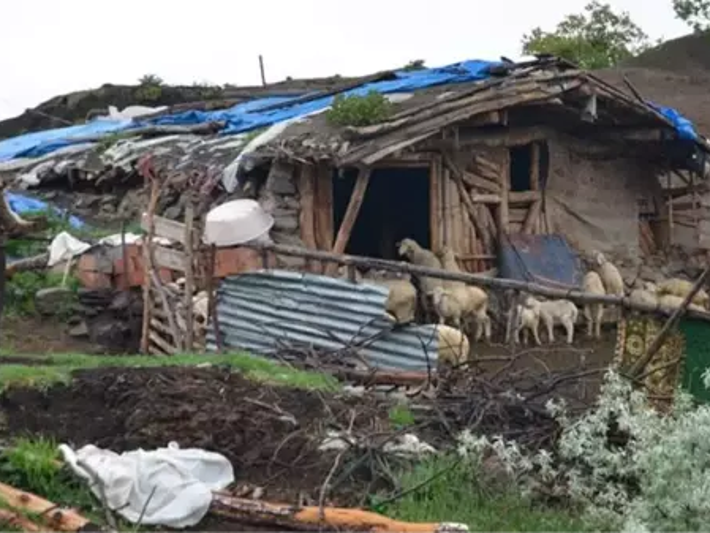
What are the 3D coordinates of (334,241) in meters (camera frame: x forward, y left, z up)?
(14.54, 0.25, 0.30)

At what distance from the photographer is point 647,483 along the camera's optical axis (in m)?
5.11

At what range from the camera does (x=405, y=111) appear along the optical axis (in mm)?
13958

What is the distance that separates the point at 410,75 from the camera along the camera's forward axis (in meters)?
17.4

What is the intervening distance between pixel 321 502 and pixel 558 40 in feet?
83.6

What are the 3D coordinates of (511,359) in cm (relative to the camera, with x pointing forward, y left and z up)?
(739, -95, -57)

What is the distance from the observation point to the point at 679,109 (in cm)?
2792

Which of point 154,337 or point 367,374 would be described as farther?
point 154,337

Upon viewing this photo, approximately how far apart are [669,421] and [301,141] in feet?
28.7

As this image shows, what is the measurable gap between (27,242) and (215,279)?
4.78 metres

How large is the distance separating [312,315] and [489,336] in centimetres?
311

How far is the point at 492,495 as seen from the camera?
5.86 metres

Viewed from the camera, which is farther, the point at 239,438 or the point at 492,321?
the point at 492,321

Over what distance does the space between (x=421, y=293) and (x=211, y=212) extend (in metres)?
2.55

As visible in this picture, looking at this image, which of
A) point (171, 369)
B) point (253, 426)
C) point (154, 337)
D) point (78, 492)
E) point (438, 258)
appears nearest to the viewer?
point (78, 492)

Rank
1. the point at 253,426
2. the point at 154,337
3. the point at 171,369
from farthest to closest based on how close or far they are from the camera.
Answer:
1. the point at 154,337
2. the point at 171,369
3. the point at 253,426

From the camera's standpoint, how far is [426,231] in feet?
58.0

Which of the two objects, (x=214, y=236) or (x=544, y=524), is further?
(x=214, y=236)

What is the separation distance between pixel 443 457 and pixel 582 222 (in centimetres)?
1050

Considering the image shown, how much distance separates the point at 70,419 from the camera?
21.7 ft

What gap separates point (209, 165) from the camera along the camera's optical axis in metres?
15.0

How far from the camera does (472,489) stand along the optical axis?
585 centimetres

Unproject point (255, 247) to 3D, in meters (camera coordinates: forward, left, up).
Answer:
(11.67, 0.96, 0.18)
